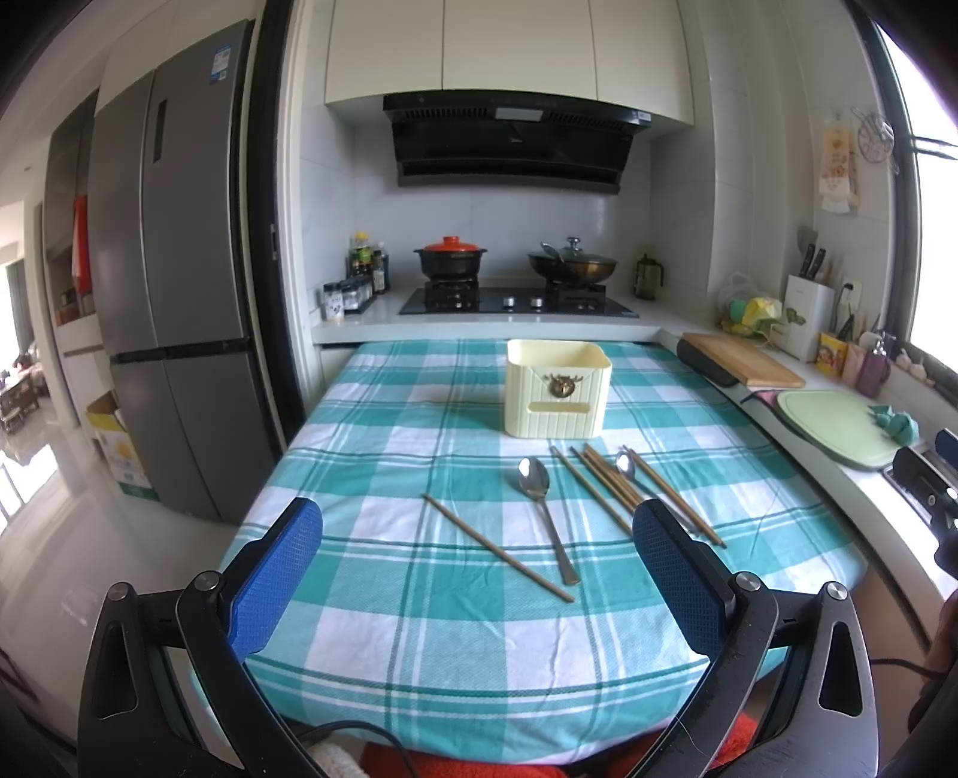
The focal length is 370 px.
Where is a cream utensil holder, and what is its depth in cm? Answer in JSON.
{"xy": [557, 382], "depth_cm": 54.4}
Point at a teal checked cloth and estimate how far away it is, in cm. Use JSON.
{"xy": [407, 630], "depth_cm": 29.0}
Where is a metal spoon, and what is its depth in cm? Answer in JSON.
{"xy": [533, 476], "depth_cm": 48.0}
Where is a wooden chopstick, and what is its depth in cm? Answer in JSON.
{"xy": [480, 538], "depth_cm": 40.1}
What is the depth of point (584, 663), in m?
0.253
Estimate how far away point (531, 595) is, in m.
0.329
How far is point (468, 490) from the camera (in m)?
0.481
